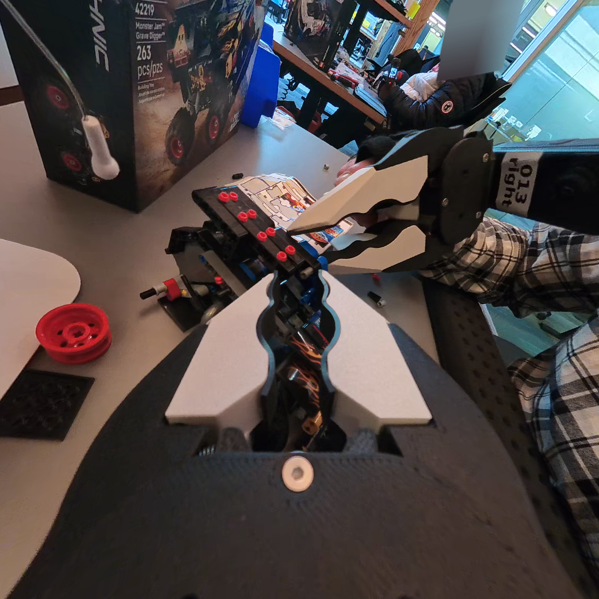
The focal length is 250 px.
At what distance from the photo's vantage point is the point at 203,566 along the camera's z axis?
0.039 metres

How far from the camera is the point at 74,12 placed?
0.133m

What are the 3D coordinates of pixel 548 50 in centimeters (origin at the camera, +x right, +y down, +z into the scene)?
(284.9, -285.6, 287.7)

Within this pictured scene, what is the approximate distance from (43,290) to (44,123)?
12.0 centimetres

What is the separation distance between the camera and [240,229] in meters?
0.141

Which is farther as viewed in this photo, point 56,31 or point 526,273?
point 526,273

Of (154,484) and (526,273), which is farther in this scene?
(526,273)

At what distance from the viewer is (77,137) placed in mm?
180

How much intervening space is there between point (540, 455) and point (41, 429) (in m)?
0.395

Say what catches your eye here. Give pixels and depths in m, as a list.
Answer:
- lego truck model (256, 226): 0.146 m
- flame panel (308, 346): 0.144 m
- black mat (42, 401): 0.132 m
- sticker sheet (279, 197): 0.335 m
- red wheel (74, 333): 0.148 m

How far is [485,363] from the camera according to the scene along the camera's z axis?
297 mm

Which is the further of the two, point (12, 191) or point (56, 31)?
point (12, 191)

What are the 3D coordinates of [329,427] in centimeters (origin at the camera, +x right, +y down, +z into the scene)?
(1.9, 7.9, 15.6)

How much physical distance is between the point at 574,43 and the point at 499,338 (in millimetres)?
4444

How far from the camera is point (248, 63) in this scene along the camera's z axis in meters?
0.314

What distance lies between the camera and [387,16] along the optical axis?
1.948 meters

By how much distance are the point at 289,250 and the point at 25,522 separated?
172 mm

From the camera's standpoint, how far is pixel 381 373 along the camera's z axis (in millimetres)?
74
